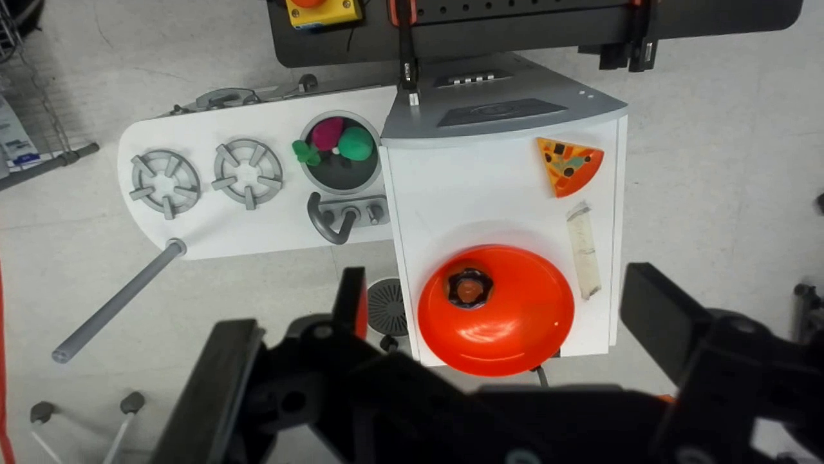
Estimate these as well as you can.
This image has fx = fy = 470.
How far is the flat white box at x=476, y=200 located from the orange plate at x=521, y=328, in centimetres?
Approx. 18.0 cm

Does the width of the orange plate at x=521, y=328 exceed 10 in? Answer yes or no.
No

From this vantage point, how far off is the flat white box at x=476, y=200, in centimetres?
Approx. 52.7 cm

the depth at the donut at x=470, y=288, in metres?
Approx. 0.547 m

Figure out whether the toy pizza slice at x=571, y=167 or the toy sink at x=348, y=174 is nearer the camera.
The toy pizza slice

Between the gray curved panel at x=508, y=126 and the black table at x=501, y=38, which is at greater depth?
The black table

